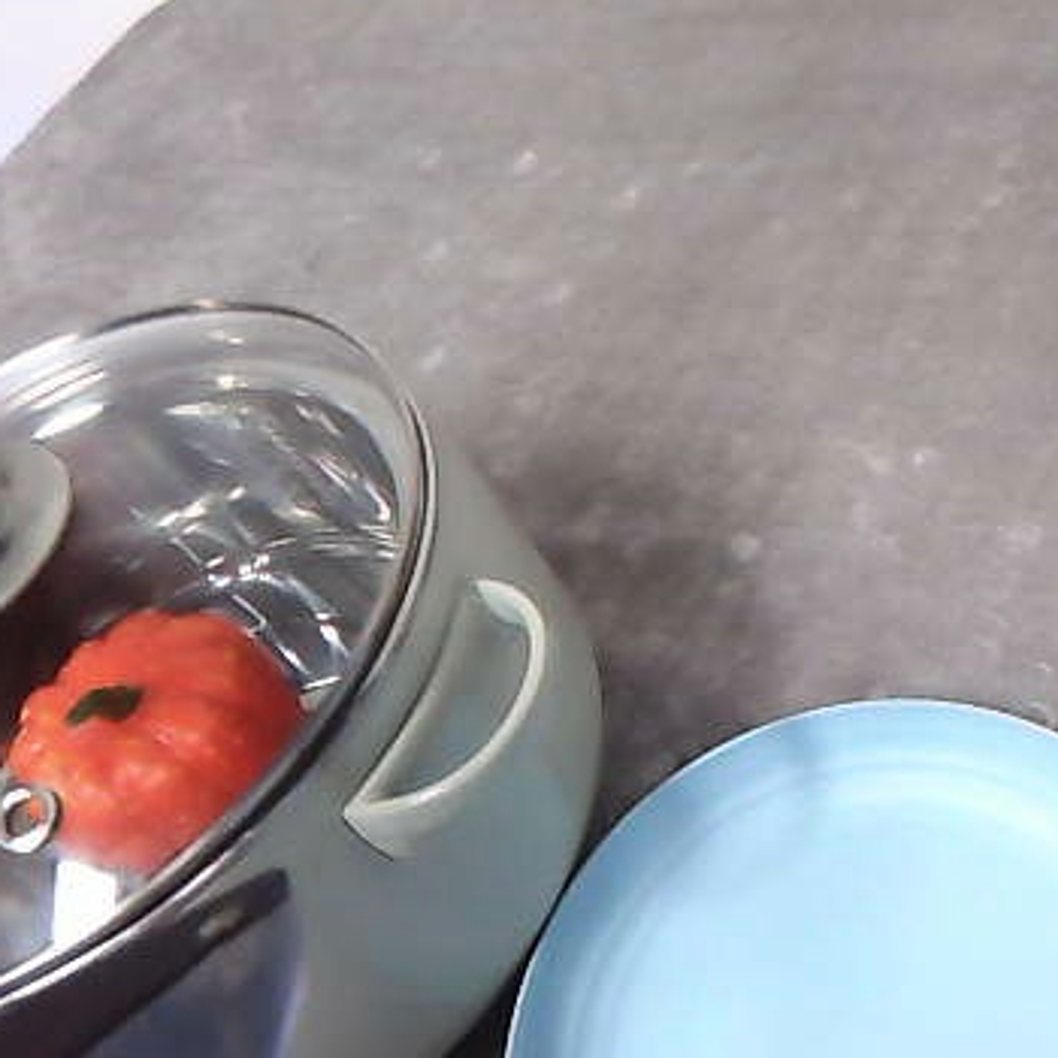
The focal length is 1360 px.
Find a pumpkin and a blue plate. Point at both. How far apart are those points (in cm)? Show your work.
Pumpkin: pixel (149, 733), depth ≈ 37.7 cm
Blue plate: pixel (860, 1014), depth ≈ 38.0 cm
Offset across the image ≈ 21.1 cm
Depth offset = 38.0 − 37.7 = 0.3 cm
Distance = √(offset across the image² + depth offset²) = √(21.1² + 0.3²) = 21.1 cm
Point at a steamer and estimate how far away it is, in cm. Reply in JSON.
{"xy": [421, 890], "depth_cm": 34.7}
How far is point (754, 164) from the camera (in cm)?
62.9
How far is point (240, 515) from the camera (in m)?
0.463
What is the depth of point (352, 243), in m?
0.700
